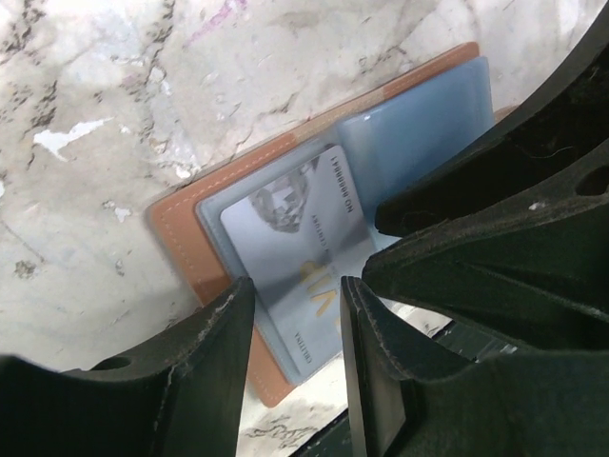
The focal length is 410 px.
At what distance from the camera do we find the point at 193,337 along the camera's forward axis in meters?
0.089

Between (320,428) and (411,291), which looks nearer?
(411,291)

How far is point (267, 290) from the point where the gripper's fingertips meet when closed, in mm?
16

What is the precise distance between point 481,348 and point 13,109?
0.918 ft

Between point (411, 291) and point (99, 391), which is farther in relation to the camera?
point (411, 291)

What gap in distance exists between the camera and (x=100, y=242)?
13.1 cm

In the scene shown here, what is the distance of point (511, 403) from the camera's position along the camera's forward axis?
31 millimetres

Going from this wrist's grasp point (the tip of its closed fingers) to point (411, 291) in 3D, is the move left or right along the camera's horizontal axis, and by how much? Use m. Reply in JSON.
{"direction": "right", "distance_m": 0.040}

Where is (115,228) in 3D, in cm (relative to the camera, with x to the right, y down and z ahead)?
(-6.0, 0.0, 13.3)

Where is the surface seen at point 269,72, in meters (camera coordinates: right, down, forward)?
(-0.012, -0.054, 0.144)

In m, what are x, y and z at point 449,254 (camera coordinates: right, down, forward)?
(0.046, 0.008, 0.130)

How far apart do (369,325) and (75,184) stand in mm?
94

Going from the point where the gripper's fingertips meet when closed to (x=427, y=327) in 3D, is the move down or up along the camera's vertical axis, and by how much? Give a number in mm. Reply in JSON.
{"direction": "down", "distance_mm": 37}

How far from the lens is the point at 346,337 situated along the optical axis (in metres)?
0.124

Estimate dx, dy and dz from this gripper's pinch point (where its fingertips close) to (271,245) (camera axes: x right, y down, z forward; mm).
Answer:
(-10, -14, 6)

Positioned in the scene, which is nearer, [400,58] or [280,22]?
[280,22]

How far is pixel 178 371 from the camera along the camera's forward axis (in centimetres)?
6.8

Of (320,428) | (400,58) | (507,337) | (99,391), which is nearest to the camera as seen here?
(99,391)

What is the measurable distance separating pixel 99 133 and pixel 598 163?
13.5cm

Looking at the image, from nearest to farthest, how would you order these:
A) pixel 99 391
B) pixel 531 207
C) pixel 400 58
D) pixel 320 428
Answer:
pixel 99 391 → pixel 531 207 → pixel 400 58 → pixel 320 428

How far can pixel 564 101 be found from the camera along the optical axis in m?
0.128

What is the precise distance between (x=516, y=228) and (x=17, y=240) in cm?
14.1

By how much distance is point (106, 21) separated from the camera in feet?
0.380

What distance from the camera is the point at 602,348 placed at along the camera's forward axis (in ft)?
0.396

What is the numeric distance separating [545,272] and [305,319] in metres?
0.092

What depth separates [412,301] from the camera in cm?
14.6

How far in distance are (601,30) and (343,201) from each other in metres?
0.100
